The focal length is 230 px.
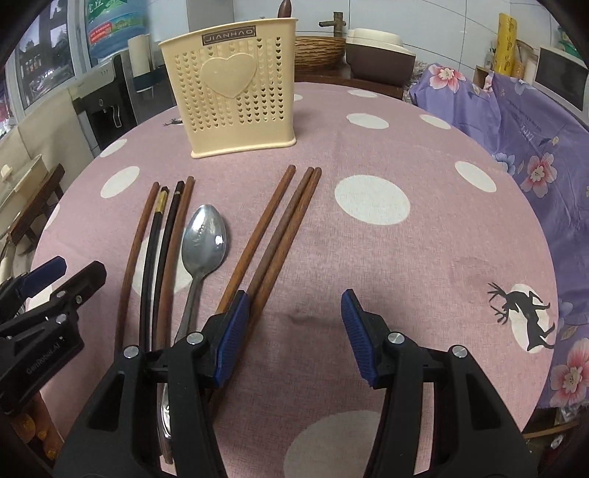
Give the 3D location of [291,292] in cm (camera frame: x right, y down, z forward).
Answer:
(-0.2, 3.5, 13.8)

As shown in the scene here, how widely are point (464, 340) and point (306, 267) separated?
0.401ft

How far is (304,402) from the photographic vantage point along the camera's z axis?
95 mm

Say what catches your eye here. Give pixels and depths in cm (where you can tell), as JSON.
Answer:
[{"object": "purple floral cloth", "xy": [533, 121]}, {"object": "woven basin", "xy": [320, 52], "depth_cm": 57.7}, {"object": "cream perforated utensil holder", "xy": [232, 88], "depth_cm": 19.0}, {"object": "metal spoon", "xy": [204, 235], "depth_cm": 14.6}]

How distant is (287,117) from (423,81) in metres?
0.65

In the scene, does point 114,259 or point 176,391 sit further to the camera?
point 114,259

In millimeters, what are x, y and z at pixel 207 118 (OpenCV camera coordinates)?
(-98, -133, 216)

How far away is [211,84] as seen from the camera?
0.18 metres

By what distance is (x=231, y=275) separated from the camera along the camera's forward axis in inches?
5.77

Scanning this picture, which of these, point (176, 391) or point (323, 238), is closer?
point (176, 391)

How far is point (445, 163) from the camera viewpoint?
24.3 cm

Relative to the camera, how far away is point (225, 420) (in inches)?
3.42

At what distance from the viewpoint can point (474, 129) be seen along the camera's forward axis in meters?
0.49

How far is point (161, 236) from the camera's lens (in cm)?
17.1

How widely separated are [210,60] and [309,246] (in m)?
0.20

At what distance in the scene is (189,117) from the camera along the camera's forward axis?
0.21 meters

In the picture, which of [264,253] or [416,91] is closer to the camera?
[264,253]
